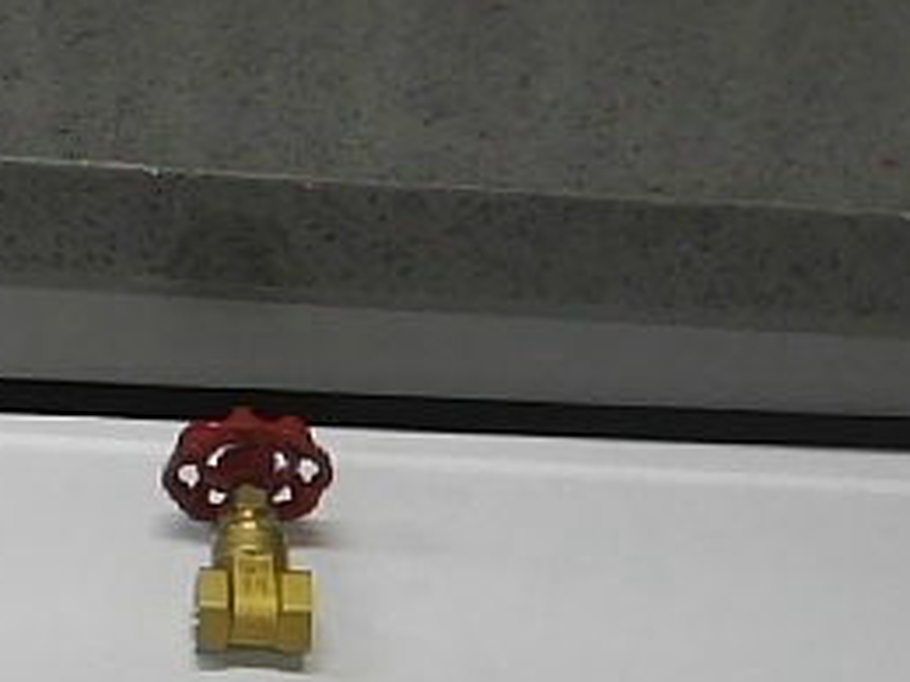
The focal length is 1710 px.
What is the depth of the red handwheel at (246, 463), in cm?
54.2
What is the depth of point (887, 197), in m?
0.549
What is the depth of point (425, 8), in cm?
64.9
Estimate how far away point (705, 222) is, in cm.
54.3
